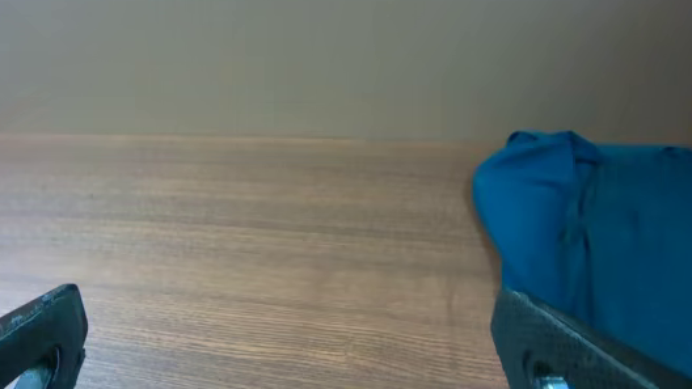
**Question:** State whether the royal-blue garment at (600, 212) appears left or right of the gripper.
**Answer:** right

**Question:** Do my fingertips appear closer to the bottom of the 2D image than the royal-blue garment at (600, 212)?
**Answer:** yes

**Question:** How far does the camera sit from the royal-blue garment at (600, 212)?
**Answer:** 39.1 cm

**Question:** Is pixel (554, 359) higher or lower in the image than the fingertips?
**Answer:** lower

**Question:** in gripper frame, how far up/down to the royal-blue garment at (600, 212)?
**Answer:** down: 14.3 cm

